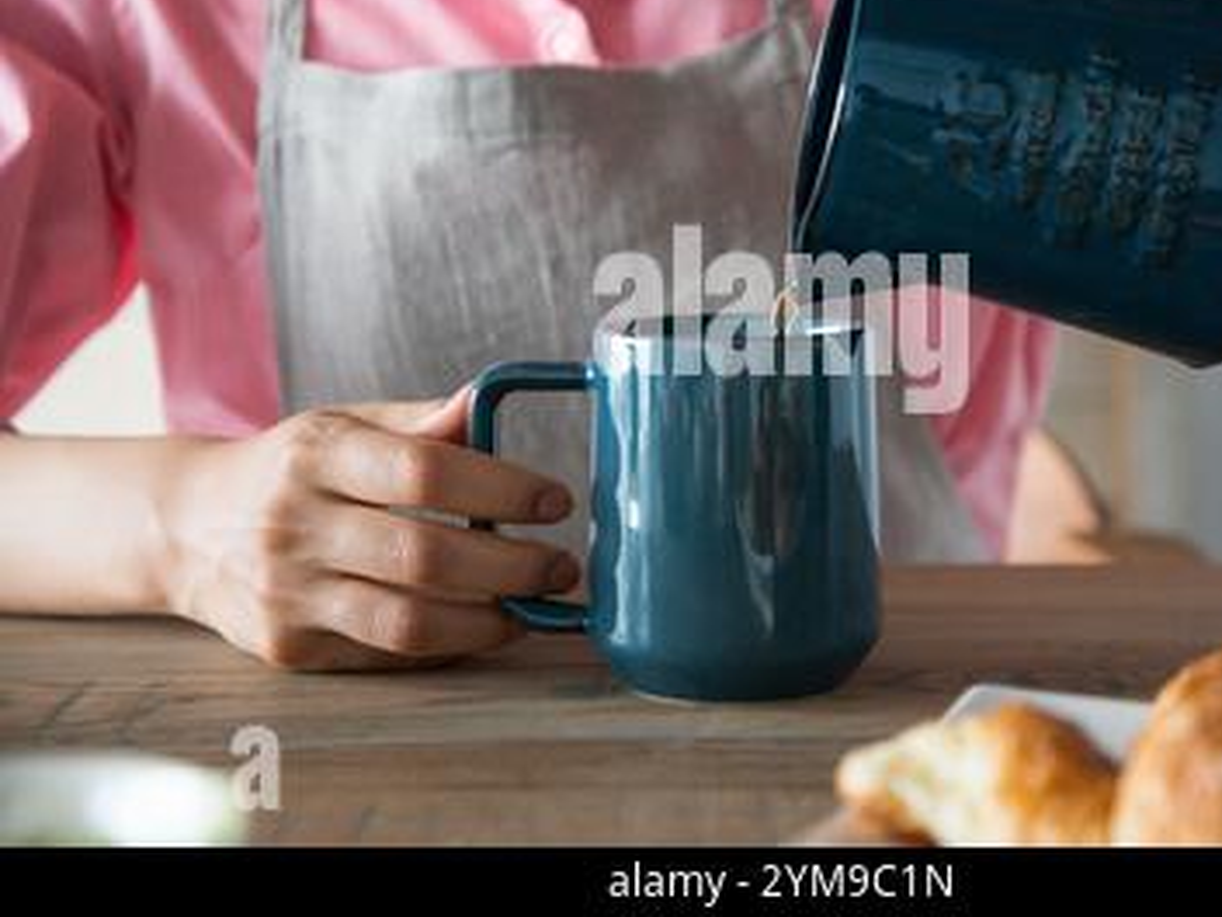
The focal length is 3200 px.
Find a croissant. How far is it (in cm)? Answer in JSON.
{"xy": [984, 783], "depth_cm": 80.7}
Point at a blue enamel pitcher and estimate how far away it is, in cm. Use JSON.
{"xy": [1077, 133], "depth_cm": 89.3}
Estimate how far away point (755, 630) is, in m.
0.933
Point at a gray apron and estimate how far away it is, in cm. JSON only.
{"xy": [529, 217], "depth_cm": 127.6}
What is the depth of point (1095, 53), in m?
0.897
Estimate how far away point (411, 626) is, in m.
0.976
